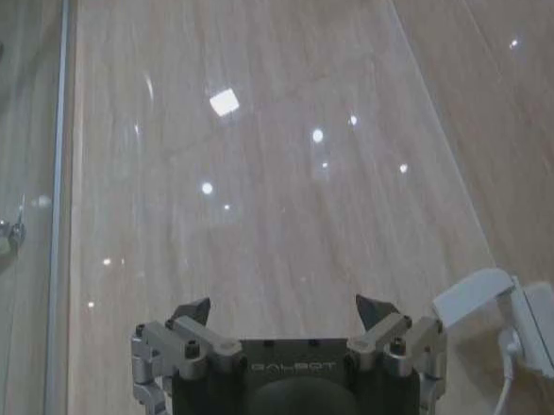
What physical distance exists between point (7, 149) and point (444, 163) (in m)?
1.373

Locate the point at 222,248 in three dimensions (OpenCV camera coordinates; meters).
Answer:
(-0.133, 0.076, 0.751)

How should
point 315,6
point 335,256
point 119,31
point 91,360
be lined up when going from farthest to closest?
point 119,31, point 315,6, point 91,360, point 335,256

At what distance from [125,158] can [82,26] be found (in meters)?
0.510

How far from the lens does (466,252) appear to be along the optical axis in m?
0.556

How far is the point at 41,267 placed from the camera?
88.1 cm

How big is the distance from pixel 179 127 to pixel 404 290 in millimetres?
692

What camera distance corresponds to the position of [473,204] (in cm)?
57.6

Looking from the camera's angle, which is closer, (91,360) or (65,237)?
(91,360)

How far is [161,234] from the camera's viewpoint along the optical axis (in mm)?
824

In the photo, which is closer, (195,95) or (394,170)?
(394,170)

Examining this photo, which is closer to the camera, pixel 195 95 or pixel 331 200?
pixel 331 200

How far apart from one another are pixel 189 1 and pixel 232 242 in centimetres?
66.5

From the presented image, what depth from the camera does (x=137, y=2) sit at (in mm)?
1087

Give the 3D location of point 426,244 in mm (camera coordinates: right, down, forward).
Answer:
(286, 54, 589)

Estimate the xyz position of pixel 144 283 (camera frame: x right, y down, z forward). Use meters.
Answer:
(-0.342, 0.148, 0.789)

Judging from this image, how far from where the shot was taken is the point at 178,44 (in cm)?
99.1

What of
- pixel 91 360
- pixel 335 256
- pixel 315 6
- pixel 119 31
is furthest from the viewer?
pixel 119 31

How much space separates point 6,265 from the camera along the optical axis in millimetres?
952

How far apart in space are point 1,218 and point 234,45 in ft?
2.869

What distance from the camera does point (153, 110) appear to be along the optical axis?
95.5 centimetres

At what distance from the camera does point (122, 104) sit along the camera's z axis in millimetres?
995

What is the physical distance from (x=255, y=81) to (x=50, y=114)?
28.84 inches
